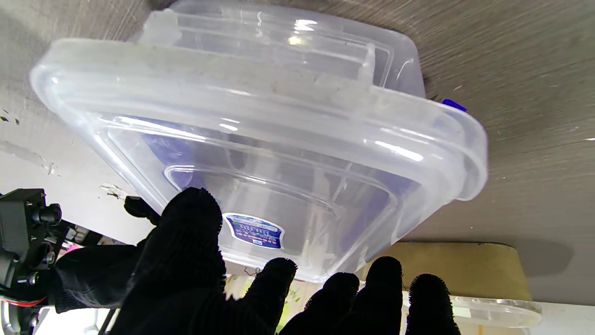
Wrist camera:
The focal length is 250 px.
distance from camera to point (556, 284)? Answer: 29.1 cm
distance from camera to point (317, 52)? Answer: 10.1 cm
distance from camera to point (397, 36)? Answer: 10.6 cm
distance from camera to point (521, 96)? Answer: 11.7 cm
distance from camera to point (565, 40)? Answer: 9.4 cm
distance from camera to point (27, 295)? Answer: 19.0 cm
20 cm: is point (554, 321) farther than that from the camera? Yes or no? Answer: yes
